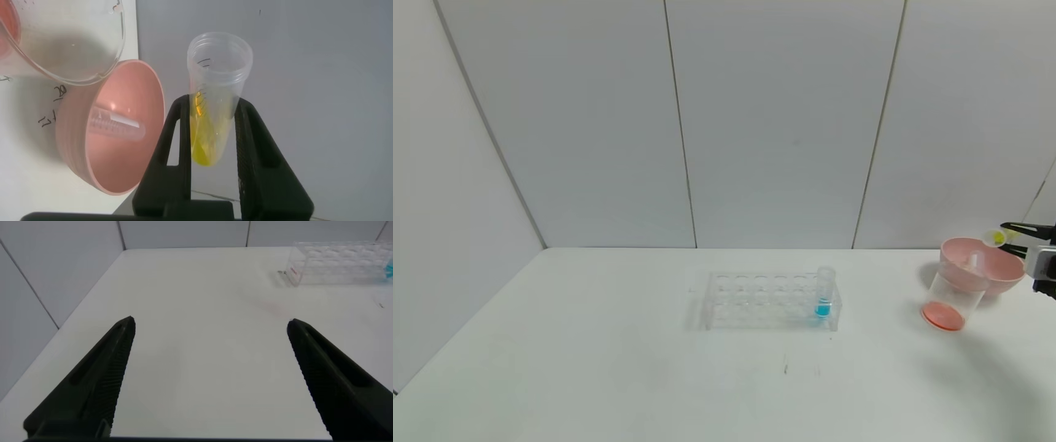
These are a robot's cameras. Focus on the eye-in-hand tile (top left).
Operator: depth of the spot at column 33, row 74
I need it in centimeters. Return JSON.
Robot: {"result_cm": 18.3}
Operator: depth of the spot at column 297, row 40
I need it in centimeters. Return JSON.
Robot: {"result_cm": 27.4}
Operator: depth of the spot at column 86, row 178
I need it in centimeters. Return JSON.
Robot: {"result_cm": 17.5}
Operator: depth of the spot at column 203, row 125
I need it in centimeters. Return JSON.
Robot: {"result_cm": 12.2}
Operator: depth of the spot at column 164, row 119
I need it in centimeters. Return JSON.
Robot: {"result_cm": 30.0}
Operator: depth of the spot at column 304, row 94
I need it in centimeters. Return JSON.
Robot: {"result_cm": 29.1}
